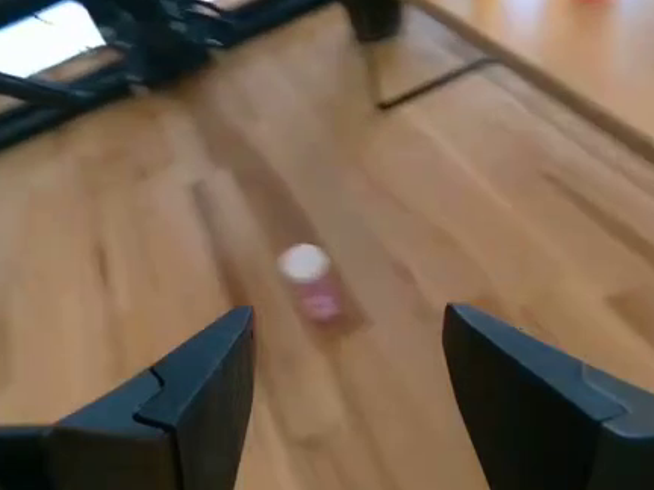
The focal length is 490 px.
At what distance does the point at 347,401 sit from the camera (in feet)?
1.040

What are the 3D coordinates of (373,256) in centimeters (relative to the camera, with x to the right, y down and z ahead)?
(3.6, 0.9, 38.3)

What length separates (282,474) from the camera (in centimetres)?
29.7

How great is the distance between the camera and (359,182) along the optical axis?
0.435 m

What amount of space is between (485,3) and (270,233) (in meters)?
0.233

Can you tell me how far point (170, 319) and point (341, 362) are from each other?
14.4 centimetres

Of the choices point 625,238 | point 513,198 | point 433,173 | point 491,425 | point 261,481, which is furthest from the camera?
point 433,173

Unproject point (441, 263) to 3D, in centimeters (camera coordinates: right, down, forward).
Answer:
(8.4, 1.4, 36.7)

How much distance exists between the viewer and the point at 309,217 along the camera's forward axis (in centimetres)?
42.3

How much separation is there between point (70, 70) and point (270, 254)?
48.7 cm

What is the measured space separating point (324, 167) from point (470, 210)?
14.0 cm

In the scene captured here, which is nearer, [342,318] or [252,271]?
[342,318]

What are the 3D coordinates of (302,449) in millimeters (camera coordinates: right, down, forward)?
(-16, 127, 304)

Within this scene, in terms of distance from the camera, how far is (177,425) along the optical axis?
0.059m

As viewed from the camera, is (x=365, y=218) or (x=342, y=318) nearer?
(x=342, y=318)

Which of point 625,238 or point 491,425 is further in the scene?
point 625,238

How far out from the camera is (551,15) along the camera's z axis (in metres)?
0.275

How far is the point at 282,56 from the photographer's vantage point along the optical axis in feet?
1.951

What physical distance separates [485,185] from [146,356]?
0.985 ft

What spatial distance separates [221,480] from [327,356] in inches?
10.38

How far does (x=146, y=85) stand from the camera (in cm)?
60.8

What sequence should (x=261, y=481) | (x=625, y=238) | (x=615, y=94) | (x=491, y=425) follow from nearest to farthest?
(x=491, y=425), (x=615, y=94), (x=261, y=481), (x=625, y=238)

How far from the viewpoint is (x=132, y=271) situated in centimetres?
42.4
